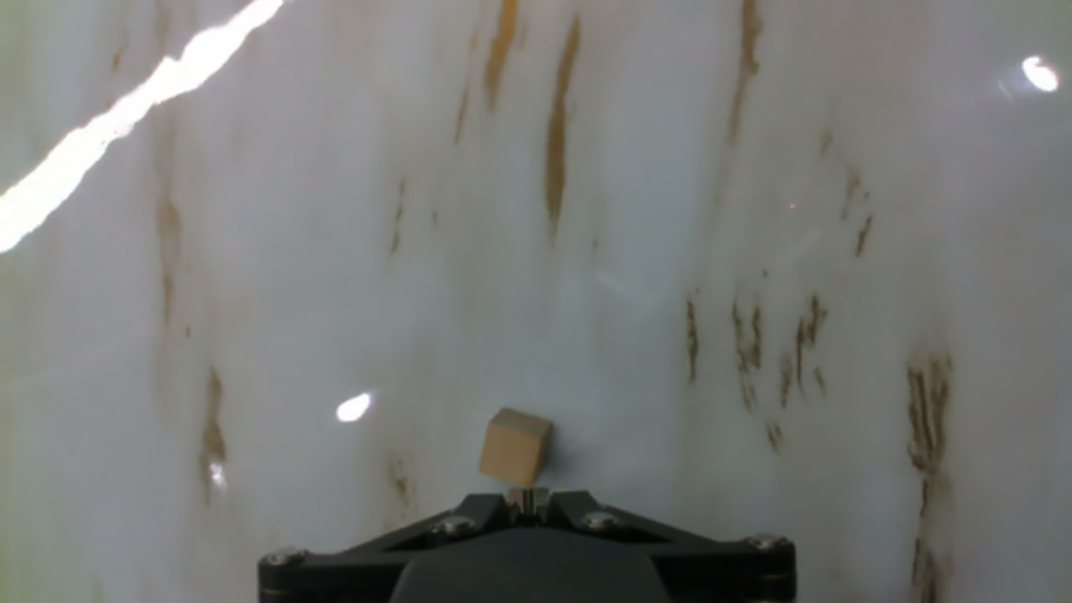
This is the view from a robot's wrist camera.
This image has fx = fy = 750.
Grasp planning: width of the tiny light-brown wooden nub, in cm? 2.2 cm
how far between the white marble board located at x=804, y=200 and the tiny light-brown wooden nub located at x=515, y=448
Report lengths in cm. 12.7 cm
